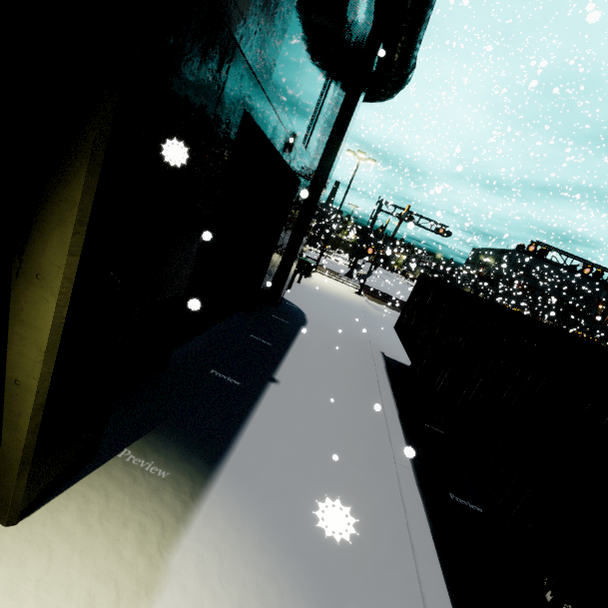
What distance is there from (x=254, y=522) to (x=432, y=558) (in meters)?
2.40

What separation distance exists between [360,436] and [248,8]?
674 centimetres

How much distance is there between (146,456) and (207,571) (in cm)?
150

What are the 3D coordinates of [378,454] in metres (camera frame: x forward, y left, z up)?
(5.88, -1.37, -2.77)

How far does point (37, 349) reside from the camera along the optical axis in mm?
2317

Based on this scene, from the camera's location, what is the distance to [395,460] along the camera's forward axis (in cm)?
589

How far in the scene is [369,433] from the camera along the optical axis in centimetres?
644

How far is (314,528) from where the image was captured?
3884 millimetres

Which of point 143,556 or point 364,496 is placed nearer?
point 143,556

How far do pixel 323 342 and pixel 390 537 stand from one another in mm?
6728

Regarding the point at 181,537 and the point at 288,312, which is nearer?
the point at 181,537

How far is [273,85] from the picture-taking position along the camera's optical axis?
5.16 metres

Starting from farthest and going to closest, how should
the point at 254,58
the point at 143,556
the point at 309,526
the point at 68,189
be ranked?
the point at 254,58 → the point at 309,526 → the point at 143,556 → the point at 68,189

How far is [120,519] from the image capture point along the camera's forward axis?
3.11 meters

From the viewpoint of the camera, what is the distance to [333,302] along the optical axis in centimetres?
1824

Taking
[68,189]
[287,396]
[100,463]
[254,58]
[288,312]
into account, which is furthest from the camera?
[288,312]

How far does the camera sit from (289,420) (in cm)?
576

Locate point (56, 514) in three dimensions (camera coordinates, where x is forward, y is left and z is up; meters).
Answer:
(2.93, 2.29, -1.95)

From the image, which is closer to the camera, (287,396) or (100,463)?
(100,463)

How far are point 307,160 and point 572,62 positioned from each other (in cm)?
873

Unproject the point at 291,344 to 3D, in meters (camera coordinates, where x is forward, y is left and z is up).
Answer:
(9.33, 0.38, -1.21)

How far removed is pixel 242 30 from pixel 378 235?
71.2ft

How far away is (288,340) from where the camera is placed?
9543 mm
